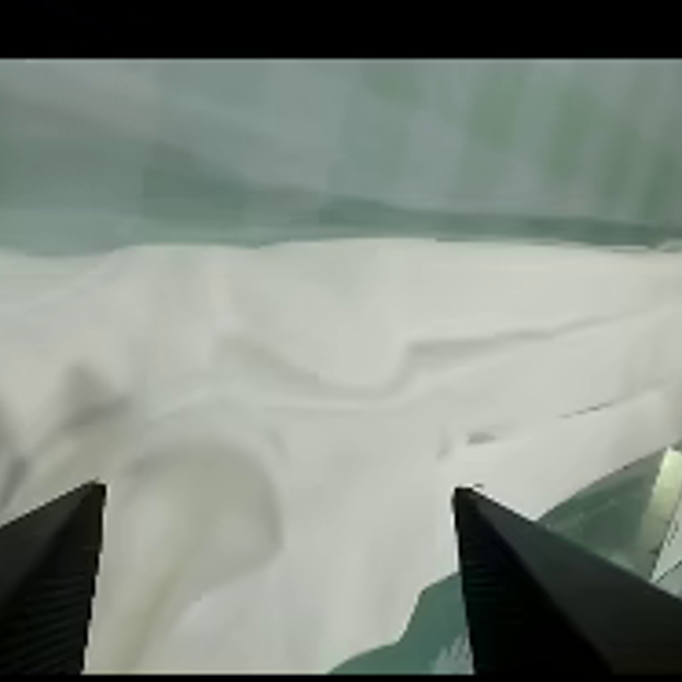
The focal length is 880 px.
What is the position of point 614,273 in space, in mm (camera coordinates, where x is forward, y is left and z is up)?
(527, -159, 39)

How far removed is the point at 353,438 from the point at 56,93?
19.1 cm

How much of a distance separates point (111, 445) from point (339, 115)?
125 millimetres

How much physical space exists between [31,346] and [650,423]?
1.933 feet

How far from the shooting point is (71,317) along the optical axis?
0.217m

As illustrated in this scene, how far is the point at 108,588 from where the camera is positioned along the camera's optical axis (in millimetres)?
257

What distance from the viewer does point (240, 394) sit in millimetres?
282

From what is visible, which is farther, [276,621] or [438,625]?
[438,625]

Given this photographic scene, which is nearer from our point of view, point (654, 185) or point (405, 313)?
point (405, 313)

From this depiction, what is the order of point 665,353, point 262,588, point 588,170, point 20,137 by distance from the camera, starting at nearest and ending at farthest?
point 20,137
point 262,588
point 588,170
point 665,353

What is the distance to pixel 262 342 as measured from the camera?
0.283 m

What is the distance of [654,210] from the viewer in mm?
552

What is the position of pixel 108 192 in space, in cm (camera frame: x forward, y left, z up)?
(21.6, 5.7, 3.7)

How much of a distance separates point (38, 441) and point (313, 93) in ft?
0.427

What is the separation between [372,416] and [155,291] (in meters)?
0.140

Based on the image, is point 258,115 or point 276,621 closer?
point 258,115

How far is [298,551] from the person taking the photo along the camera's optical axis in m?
0.340

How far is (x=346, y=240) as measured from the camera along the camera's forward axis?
30.4cm

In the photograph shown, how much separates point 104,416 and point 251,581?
0.112m

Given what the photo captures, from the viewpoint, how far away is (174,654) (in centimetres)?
29.5

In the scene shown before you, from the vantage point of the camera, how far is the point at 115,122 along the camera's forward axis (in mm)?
212

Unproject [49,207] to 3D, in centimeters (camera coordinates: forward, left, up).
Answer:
(20.4, 6.8, 3.1)

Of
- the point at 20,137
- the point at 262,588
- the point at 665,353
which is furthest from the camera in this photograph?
the point at 665,353
